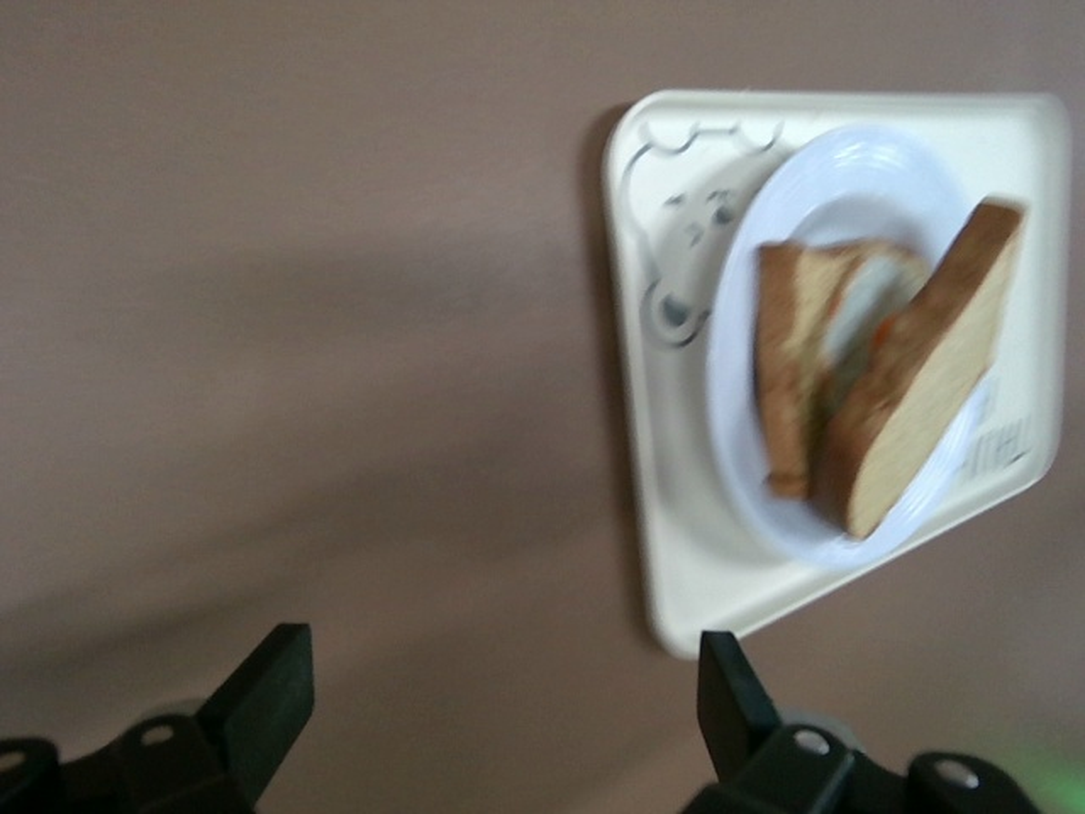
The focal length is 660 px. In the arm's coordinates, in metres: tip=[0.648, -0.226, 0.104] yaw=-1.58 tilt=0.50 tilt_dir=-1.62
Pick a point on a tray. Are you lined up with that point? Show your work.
Tray: pixel (690, 153)
Going straight down, the gripper lands at: (393, 550)
Offset right in the image ≈ 0.146 m
Offset up in the image ≈ 0.165 m
Image right, in the arm's axes = (cos(yaw), sin(yaw)) = (cos(-1.58), sin(-1.58)) = (-0.009, -1.000)
Image up, in the arm's axes = (-sin(yaw), cos(yaw)) = (1.000, -0.009)
Move = offset right * image right + offset up * image up = 0.146 * (-0.009, -1.000) + 0.165 * (1.000, -0.009) = (0.164, -0.147) m
New position = tip + move = (0.648, -0.226) + (0.164, -0.147) = (0.812, -0.373) m
Distance to move = sqrt(0.164^2 + (-0.147)^2) = 0.220 m
Lined up (within 0.02 m)? 0.220 >= 0.02, so no
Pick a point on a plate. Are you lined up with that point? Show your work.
Plate: pixel (865, 178)
Going straight down, the gripper lands at: (393, 550)
Offset right in the image ≈ 0.261 m
Offset up in the image ≈ 0.163 m
Image right, in the arm's axes = (cos(yaw), sin(yaw)) = (cos(-1.58), sin(-1.58)) = (-0.009, -1.000)
Image up, in the arm's axes = (-sin(yaw), cos(yaw)) = (1.000, -0.009)
Move = offset right * image right + offset up * image up = 0.261 * (-0.009, -1.000) + 0.163 * (1.000, -0.009) = (0.161, -0.262) m
New position = tip + move = (0.648, -0.226) + (0.161, -0.262) = (0.809, -0.488) m
Distance to move = sqrt(0.161^2 + (-0.262)^2) = 0.308 m
Lined up (within 0.02 m)? 0.308 >= 0.02, so no
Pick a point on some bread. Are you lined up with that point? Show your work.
Bread: pixel (890, 423)
Going straight down, the gripper lands at: (393, 550)
Offset right in the image ≈ 0.205 m
Offset up in the image ≈ 0.041 m
Image right, in the arm's axes = (cos(yaw), sin(yaw)) = (cos(-1.58), sin(-1.58)) = (-0.009, -1.000)
Image up, in the arm's axes = (-sin(yaw), cos(yaw)) = (1.000, -0.009)
Move = offset right * image right + offset up * image up = 0.205 * (-0.009, -1.000) + 0.041 * (1.000, -0.009) = (0.039, -0.205) m
New position = tip + move = (0.648, -0.226) + (0.039, -0.205) = (0.687, -0.431) m
Distance to move = sqrt(0.039^2 + (-0.205)^2) = 0.209 m
Lined up (within 0.02 m)? 0.209 >= 0.02, so no
